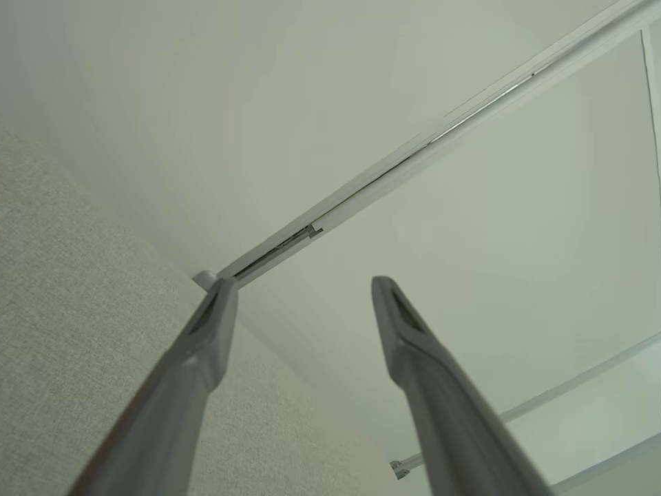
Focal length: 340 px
- How far off is the surface at [330, 455] from the surface at [423, 44]?
- 0.707 m
- Depth reading at the surface at [330, 455]?
- 0.459 m
- Could you check if the surface at [423, 44] is closer to the camera than 1 m?
- Yes
- How long would a straight line from the surface at [541, 346] to the surface at [408, 371] be?
- 1.243 m
- Camera distance of the surface at [8, 238]?
- 0.223 m
- Need depth of the surface at [310, 16] from the camera.
- 0.584 m
- The surface at [539, 353] or the surface at [408, 371], farther from camera?
- The surface at [539, 353]
